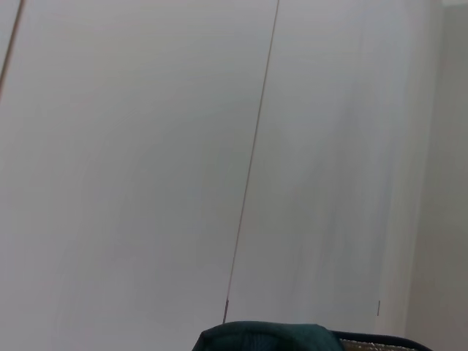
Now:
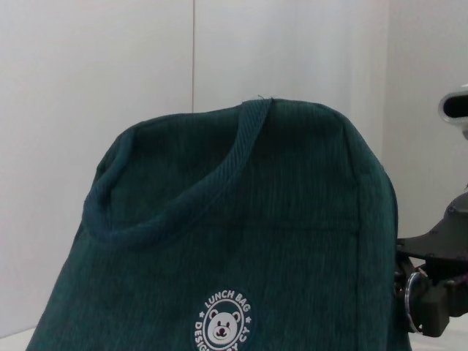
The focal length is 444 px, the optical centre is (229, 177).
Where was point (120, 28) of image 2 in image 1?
[185, 139]
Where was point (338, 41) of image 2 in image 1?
[381, 166]
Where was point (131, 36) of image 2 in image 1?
[194, 147]
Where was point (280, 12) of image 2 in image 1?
[332, 135]
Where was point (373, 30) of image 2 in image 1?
[413, 158]
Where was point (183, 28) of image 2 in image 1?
[242, 143]
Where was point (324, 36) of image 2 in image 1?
[369, 160]
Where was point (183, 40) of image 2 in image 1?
[240, 154]
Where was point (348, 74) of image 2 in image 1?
[387, 199]
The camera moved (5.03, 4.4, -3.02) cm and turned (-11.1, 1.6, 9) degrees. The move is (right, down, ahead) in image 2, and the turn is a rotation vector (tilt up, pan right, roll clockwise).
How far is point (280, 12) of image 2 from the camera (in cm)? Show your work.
In image 1: (332, 135)
Lens distortion: small
Without the rotation = (332, 135) rotated by (11.1, -1.6, -9) degrees = (308, 31)
Disparity in x = 308 − 280 = 28 px
Pixels from centre = 308 − 229 = 79 px
Depth = (focal length × move right − pixels from centre × move ahead) ÷ disparity = (444 × 5.03 − 79 × (-3.02)) ÷ 28 = (2233.32 − (-238.58)) ÷ 28 = 2471.9 ÷ 28 = 88.3 cm
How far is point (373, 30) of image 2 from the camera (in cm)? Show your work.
In image 1: (413, 158)
Lens distortion: small
Without the rotation = (413, 158) rotated by (11.1, -1.6, -9) degrees = (392, 42)
Disparity in x = 392 − 373 = 19 px
Pixels from centre = 392 − 229 = 163 px
Depth = (focal length × move right − pixels from centre × move ahead) ÷ disparity = (444 × 5.03 − 163 × (-3.02)) ÷ 19 = (2233.32 − (-492.26)) ÷ 19 = 2725.58 ÷ 19 = 143.5 cm
